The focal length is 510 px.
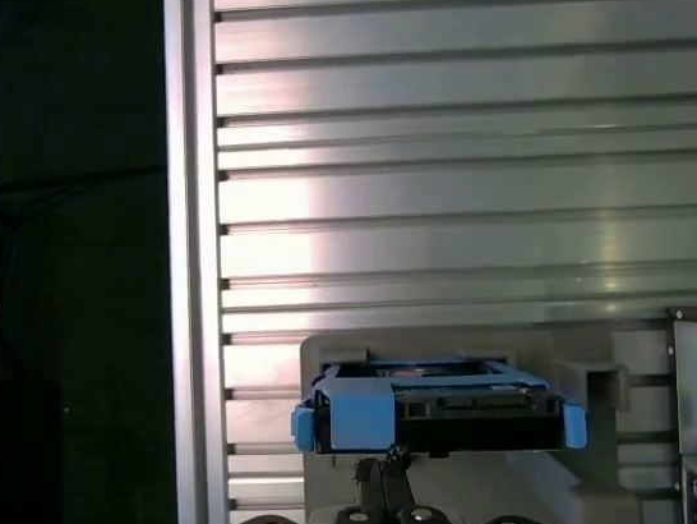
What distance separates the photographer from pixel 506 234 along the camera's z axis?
1.183ft

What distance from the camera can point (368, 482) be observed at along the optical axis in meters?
0.149

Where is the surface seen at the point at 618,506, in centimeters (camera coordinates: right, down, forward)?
(11.4, 10.3, 20.7)

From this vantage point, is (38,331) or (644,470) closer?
(644,470)

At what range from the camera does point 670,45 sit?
0.363 m

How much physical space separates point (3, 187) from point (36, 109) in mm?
359

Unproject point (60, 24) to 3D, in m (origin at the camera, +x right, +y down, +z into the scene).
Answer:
(-0.704, -0.579, 1.250)

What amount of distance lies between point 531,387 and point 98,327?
1164 millimetres

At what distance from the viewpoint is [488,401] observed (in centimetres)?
20.5

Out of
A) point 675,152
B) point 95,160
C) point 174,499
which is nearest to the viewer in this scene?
point 675,152

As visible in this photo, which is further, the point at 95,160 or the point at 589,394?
the point at 95,160

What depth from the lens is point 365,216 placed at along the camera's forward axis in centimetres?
36.6

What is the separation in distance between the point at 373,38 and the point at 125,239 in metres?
0.979

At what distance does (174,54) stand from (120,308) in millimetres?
927

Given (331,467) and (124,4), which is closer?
(331,467)

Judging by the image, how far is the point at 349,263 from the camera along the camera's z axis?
0.365 meters

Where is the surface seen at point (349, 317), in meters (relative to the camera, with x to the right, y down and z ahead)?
(0.000, 0.040, 0.361)

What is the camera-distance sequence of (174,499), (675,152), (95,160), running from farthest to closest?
(95,160), (174,499), (675,152)

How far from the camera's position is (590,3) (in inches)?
14.45

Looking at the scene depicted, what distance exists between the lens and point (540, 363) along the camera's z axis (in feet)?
1.140

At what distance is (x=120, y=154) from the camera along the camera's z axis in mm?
1206

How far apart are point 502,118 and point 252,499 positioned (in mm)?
327

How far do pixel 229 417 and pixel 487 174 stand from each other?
0.833 feet
